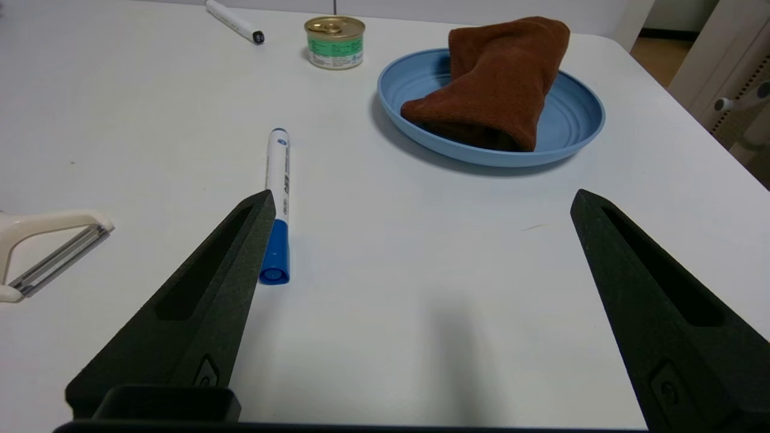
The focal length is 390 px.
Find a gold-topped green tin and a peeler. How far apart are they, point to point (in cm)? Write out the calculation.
Gold-topped green tin: at (334, 41), depth ≈ 40.9 cm
Peeler: at (48, 246), depth ≈ 23.3 cm
Gap in the image plane ≈ 25.1 cm
Depth gap = 40.9 - 23.3 = 17.6 cm
Distance = √(gap in the image plane² + depth gap²) = √(25.1² + 17.6²) = 30.7 cm
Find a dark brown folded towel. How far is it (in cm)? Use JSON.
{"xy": [493, 82], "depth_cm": 32.0}
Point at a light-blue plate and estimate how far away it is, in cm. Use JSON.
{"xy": [577, 113], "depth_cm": 36.3}
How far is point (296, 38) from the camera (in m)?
0.491
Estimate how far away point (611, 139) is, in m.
0.360
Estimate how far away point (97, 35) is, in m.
0.463
